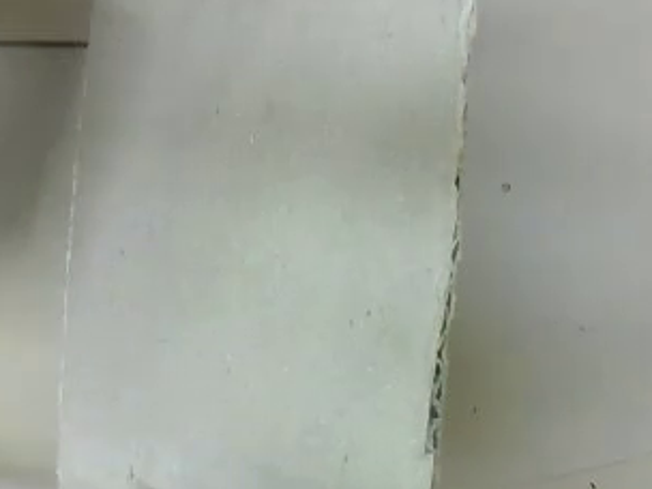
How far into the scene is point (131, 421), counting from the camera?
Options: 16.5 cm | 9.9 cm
16.5 cm
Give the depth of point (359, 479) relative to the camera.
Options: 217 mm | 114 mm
114 mm
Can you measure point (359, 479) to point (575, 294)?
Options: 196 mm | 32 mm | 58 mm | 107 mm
196 mm
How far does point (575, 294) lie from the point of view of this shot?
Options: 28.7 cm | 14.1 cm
28.7 cm
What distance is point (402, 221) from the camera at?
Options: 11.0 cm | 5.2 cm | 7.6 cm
11.0 cm
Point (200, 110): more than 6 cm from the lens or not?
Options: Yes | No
Yes
